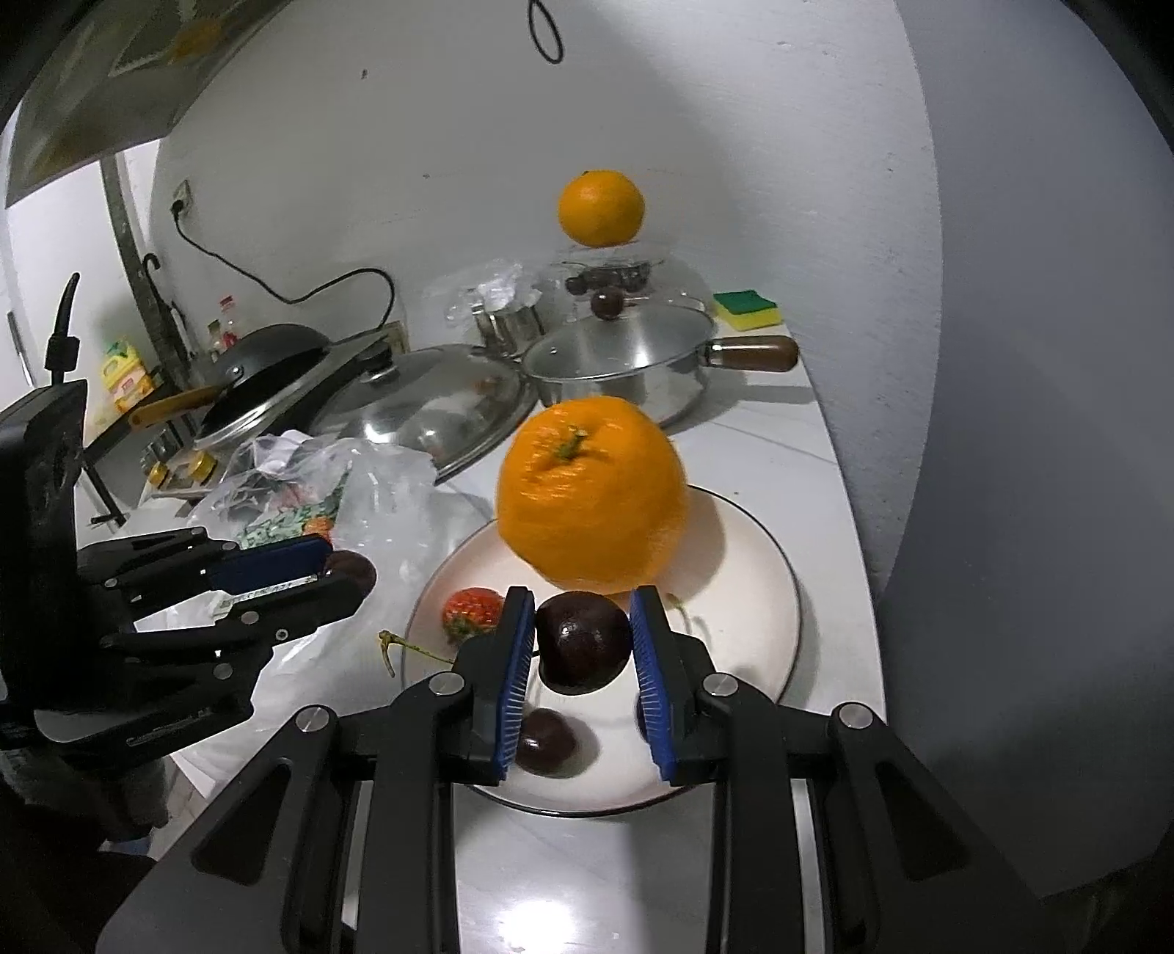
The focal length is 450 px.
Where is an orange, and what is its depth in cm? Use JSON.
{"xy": [593, 492], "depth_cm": 17.5}
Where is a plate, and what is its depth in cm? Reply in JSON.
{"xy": [731, 577], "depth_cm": 21.4}
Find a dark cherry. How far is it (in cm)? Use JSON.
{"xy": [548, 743], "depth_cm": 15.0}
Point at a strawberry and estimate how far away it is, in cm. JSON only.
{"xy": [470, 610], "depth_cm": 20.4}
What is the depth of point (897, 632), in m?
0.476
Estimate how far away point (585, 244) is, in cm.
45.3
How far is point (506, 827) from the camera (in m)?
0.149
